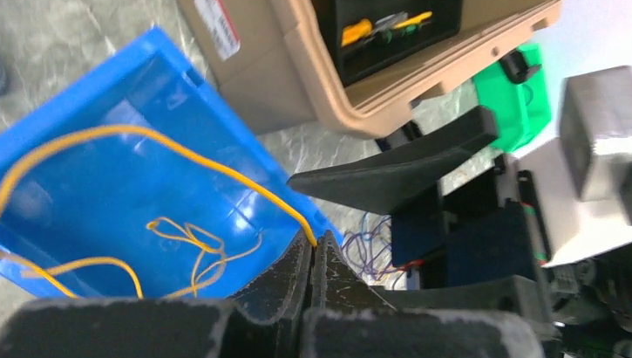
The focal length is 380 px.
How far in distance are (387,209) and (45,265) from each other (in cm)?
24.6

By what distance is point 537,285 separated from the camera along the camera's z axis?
0.473ft

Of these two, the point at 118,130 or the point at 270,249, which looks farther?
the point at 270,249

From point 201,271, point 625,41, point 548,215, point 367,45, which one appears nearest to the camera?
point 548,215

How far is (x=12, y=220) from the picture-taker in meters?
0.272

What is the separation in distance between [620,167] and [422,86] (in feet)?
0.571

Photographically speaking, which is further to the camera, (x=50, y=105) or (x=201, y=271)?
(x=201, y=271)

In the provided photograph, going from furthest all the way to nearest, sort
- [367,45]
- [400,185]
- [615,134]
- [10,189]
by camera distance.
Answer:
[367,45] > [10,189] > [400,185] > [615,134]

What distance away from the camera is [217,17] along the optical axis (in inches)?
12.20

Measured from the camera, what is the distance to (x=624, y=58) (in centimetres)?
58.6

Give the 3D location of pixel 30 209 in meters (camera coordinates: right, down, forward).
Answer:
(-0.205, 0.023, 0.278)

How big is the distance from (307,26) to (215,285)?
0.813 ft

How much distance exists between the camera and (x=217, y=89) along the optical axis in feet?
1.222

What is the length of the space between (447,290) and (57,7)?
1.130 ft

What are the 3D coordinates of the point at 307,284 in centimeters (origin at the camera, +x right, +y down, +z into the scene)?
(-0.2, 2.5, 9.1)

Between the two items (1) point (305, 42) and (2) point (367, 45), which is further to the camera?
(2) point (367, 45)

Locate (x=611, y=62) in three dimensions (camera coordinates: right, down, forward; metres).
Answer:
(0.491, -0.193, 0.602)

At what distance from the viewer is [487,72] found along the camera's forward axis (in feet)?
2.095

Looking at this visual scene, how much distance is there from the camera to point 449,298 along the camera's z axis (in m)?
0.160

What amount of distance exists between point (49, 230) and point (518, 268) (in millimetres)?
311

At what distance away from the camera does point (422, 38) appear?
0.537 metres

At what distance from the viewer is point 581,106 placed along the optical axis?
136mm

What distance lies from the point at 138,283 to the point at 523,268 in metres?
0.289
